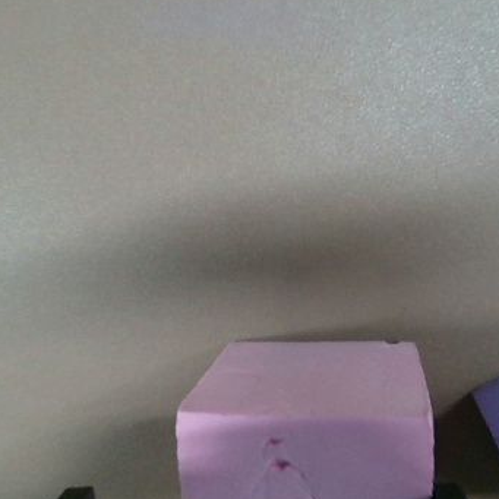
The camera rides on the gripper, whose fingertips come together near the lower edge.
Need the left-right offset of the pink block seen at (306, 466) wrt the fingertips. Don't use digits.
Right by one centimetre
